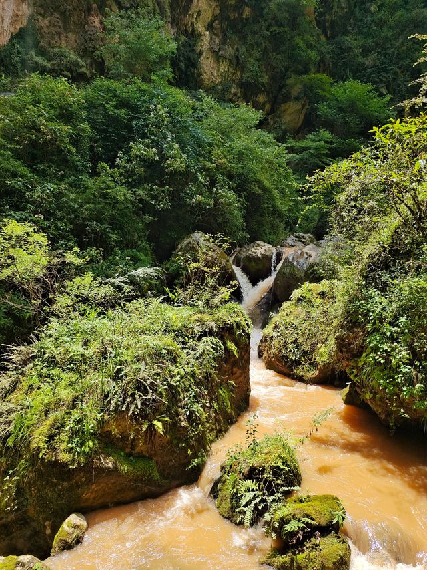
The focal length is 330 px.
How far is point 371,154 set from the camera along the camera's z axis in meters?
5.20

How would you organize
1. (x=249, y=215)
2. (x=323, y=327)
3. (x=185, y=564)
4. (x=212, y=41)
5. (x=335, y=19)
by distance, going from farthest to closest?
1. (x=335, y=19)
2. (x=212, y=41)
3. (x=249, y=215)
4. (x=323, y=327)
5. (x=185, y=564)

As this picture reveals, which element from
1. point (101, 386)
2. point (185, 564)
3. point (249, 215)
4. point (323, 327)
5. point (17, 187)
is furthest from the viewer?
point (249, 215)

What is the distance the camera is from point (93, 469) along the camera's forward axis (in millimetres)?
3758

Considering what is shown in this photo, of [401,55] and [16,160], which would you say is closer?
[16,160]

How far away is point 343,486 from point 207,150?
1253 centimetres

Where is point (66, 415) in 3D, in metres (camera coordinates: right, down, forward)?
(-1.78, 1.58, 3.98)

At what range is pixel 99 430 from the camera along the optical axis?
3.96m

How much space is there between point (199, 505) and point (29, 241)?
5.95 metres

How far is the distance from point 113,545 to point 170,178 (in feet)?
35.4

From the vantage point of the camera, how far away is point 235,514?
3.55 meters

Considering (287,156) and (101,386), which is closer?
(101,386)

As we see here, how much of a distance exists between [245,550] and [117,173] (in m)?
10.4

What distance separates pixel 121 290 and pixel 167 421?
562cm

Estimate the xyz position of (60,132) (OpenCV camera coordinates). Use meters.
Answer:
(-4.51, -4.49, 9.71)

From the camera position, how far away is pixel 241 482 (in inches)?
146

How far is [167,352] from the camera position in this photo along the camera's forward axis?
4.82 m

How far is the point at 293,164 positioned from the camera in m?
20.7

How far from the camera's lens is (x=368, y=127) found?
21.6 m

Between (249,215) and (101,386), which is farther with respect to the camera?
(249,215)

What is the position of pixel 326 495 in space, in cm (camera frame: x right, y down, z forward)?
(113, 211, 330)

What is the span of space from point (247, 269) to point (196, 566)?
1051 centimetres

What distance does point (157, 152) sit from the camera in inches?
461
